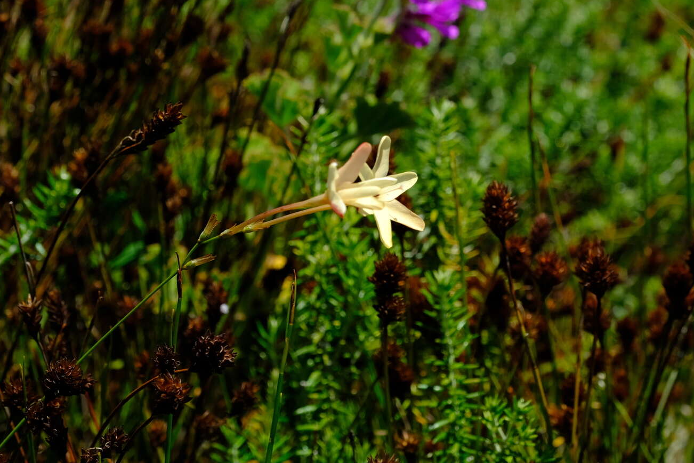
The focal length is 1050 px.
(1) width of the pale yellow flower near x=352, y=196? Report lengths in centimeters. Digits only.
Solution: 2.8
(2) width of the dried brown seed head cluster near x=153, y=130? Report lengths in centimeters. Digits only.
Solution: 0.8
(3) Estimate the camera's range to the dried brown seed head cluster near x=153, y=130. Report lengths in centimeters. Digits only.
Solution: 33.3
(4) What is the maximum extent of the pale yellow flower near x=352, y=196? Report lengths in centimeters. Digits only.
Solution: 6.1
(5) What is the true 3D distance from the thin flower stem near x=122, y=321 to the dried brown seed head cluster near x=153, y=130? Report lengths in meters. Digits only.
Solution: 0.060
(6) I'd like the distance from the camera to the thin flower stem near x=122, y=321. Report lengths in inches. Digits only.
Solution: 12.7
